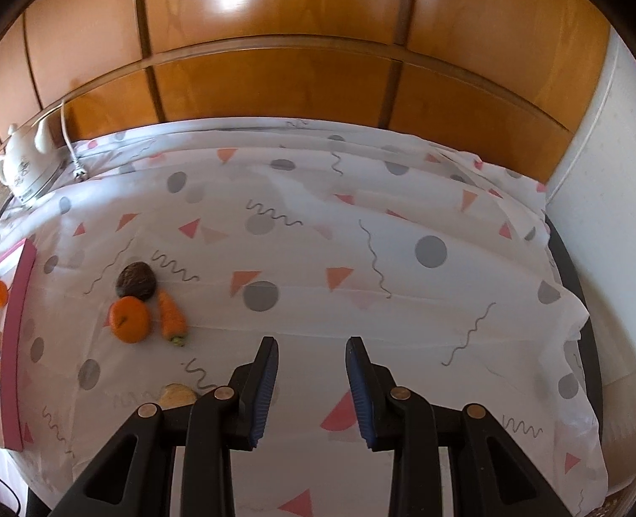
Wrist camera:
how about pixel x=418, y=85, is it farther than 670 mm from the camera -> no
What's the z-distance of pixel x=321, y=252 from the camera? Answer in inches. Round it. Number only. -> 10
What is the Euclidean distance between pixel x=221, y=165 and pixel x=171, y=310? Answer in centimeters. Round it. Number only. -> 19
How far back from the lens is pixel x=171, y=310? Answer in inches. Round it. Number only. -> 7
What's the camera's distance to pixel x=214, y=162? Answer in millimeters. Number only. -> 288
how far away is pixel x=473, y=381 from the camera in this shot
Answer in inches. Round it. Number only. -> 7
